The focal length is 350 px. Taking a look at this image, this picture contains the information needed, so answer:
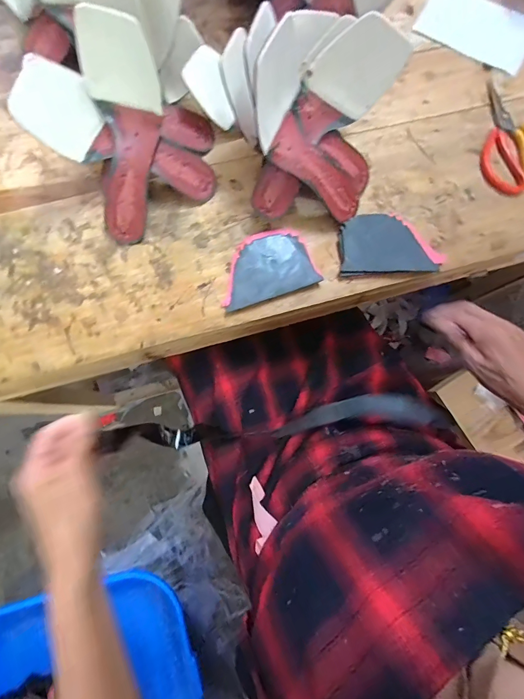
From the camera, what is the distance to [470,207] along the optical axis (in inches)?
19.89

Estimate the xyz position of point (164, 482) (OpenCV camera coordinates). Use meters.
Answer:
(-0.301, 0.398, 1.063)

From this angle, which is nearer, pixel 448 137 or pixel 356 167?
pixel 356 167

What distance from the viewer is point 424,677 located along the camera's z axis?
0.177 meters

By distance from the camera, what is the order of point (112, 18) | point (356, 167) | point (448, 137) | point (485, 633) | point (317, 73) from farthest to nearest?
1. point (448, 137)
2. point (356, 167)
3. point (317, 73)
4. point (112, 18)
5. point (485, 633)

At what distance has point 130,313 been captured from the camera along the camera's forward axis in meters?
0.438

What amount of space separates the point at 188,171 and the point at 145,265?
0.141 metres

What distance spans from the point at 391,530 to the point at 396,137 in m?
0.553

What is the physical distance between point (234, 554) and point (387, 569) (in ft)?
0.949

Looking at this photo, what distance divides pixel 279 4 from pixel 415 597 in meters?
0.674

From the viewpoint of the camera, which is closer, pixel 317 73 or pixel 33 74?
pixel 33 74

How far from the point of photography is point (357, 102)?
42.2 centimetres

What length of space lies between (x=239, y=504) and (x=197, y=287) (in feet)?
0.958

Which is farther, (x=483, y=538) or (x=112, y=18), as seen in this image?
(x=112, y=18)

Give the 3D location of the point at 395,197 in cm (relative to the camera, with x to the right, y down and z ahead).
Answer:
(19.2, -22.1, 49.8)

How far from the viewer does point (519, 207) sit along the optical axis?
497mm

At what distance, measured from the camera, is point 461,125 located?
1.742 feet

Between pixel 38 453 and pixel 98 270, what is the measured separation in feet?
0.799

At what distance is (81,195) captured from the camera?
46.7 cm

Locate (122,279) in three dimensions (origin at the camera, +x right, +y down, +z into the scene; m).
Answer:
(-0.186, -0.094, 0.448)

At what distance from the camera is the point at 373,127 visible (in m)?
0.510

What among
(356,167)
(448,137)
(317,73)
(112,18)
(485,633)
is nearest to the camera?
(485,633)

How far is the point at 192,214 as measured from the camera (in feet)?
1.559
